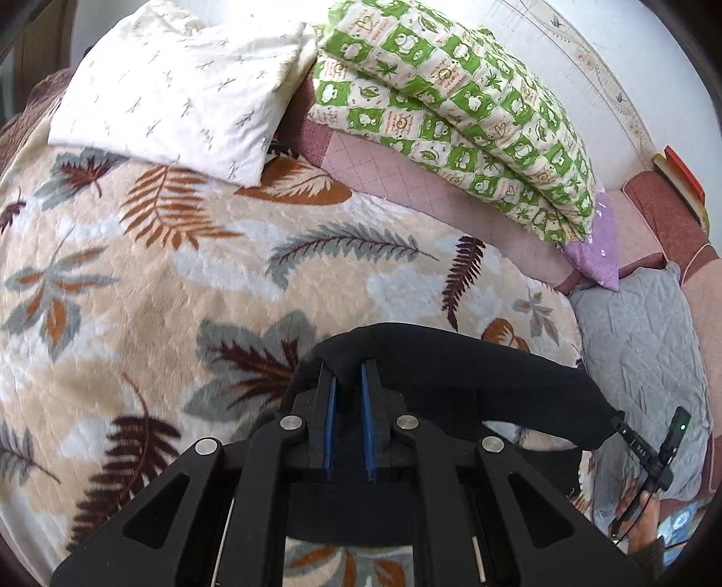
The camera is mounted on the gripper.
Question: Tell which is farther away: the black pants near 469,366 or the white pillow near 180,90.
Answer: the white pillow

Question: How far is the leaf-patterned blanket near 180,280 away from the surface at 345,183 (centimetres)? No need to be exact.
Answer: about 30cm

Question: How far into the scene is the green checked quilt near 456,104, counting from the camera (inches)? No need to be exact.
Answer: about 9in

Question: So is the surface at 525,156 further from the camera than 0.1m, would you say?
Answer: yes

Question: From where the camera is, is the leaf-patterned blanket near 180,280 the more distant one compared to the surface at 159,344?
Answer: yes

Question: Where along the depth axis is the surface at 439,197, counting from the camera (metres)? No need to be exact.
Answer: about 0.43m

